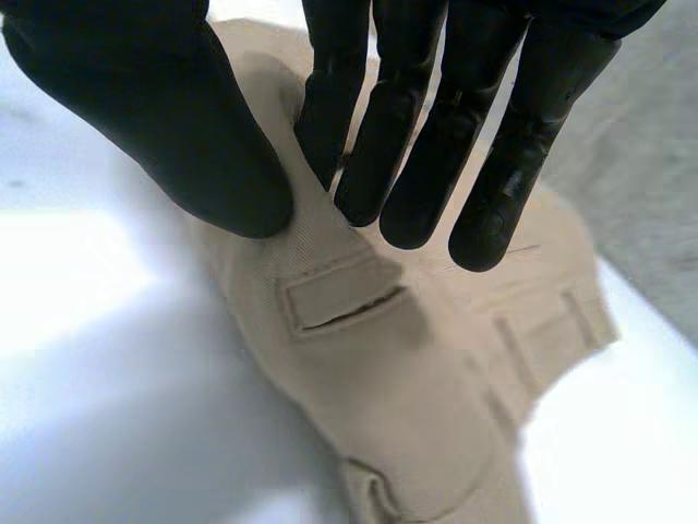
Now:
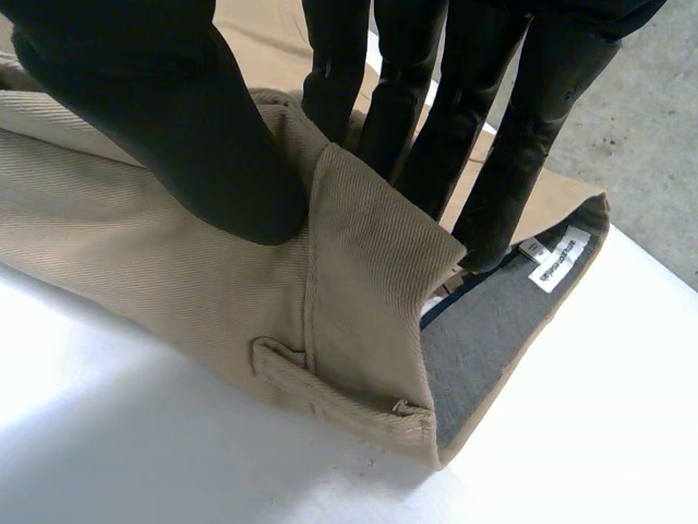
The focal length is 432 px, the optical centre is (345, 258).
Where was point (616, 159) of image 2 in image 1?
[695, 276]
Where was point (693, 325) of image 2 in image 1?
out of view
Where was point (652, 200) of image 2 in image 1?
out of view
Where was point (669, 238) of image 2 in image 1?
out of view
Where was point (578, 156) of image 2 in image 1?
[654, 266]
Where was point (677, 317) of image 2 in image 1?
out of view
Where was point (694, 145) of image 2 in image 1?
out of view
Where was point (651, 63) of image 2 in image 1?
out of view
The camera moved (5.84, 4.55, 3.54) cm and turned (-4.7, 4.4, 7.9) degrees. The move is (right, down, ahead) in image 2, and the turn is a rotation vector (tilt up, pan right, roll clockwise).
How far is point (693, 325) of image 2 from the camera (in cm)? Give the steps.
Same point in image 1: out of view, so can't triangulate
Depth by eye ≈ 48.9 cm
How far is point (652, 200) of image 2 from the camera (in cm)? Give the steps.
Same point in image 1: out of view, so can't triangulate
Depth by eye ≈ 54.8 cm
